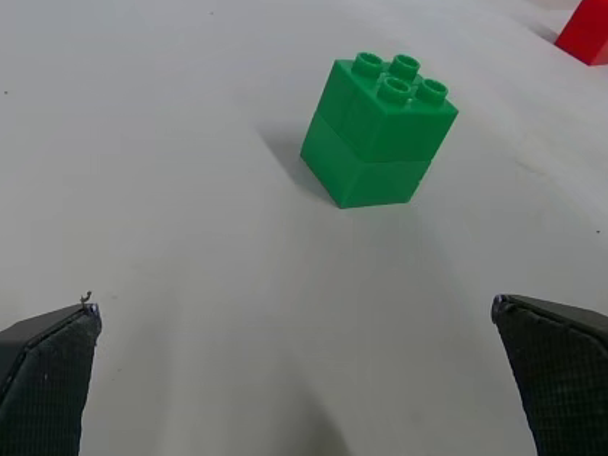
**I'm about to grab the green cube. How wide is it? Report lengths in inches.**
1.7

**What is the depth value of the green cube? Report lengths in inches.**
6.8

